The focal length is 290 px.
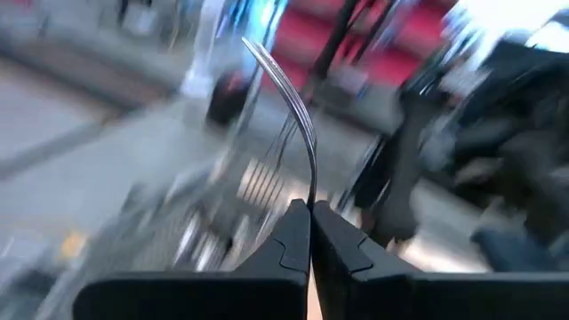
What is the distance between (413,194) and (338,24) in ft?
2.115

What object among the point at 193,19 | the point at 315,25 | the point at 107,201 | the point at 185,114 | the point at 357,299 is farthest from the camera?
the point at 193,19

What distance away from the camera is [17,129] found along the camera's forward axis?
5.245 feet

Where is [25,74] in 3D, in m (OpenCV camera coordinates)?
(-1.844, -0.626, 2.008)

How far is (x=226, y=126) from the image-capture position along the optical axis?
2.408 m

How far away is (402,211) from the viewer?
49.2 cm

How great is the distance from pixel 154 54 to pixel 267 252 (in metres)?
3.485

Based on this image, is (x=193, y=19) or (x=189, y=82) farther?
(x=193, y=19)

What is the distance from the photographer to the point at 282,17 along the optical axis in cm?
204.6

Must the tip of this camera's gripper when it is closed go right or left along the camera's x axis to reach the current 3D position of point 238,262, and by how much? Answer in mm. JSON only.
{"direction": "left", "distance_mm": 65}

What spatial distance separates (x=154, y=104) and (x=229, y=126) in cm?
61.7

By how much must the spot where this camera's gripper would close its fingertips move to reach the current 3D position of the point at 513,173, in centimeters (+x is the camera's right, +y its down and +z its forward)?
(15.8, -1.1, 10.2)

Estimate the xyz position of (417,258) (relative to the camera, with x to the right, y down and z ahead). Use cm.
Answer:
(28.6, 20.9, 62.6)

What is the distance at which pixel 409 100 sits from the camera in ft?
1.806

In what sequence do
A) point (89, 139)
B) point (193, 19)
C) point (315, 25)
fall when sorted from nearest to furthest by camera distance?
point (89, 139) < point (315, 25) < point (193, 19)

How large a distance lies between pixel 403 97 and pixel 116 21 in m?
3.910

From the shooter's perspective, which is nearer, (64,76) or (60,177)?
(60,177)

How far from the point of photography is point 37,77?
6.664ft

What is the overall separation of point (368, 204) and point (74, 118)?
2.034m

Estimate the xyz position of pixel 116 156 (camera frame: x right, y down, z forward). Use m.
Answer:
(-1.010, -0.036, 1.700)

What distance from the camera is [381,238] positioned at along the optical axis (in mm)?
507

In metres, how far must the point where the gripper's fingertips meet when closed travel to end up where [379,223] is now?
0.426

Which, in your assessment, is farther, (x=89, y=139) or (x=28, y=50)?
(x=28, y=50)

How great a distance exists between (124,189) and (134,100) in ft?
3.253

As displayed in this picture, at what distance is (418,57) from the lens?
6.546 feet

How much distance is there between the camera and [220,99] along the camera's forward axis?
2317 mm

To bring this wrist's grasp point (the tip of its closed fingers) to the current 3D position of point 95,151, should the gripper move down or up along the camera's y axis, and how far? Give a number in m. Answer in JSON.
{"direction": "up", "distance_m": 0.086}
